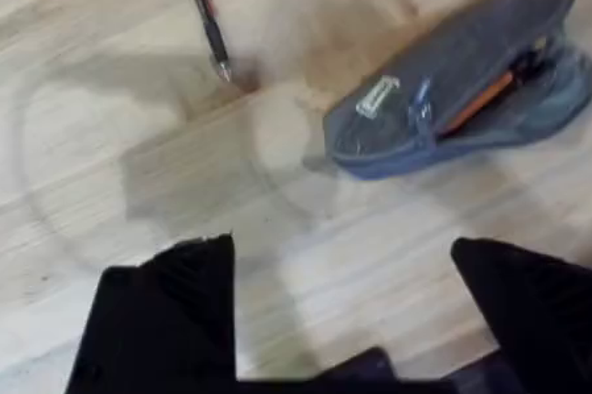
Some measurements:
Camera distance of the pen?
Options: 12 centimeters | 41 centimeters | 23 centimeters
41 centimeters
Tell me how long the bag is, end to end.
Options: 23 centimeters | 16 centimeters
23 centimeters
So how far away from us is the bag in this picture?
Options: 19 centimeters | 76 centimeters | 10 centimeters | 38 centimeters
38 centimeters
